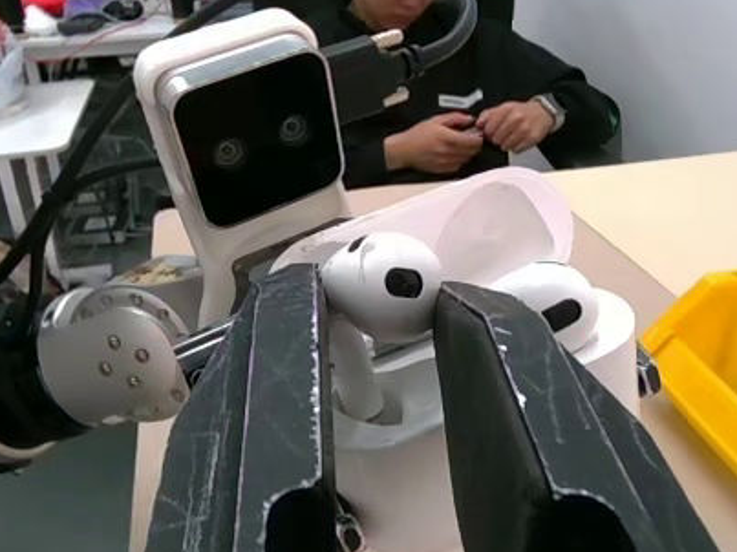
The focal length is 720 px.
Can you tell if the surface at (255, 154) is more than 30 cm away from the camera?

Nope.

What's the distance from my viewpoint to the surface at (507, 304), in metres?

Roughly 0.085 m.

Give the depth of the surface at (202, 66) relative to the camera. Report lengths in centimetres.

Roughly 16.8 cm.

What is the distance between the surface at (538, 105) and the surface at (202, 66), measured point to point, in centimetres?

Roughly 103.7 cm.

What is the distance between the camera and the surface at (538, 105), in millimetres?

Roughly 1136 mm.

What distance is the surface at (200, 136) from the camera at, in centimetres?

Roughly 17.1 cm.

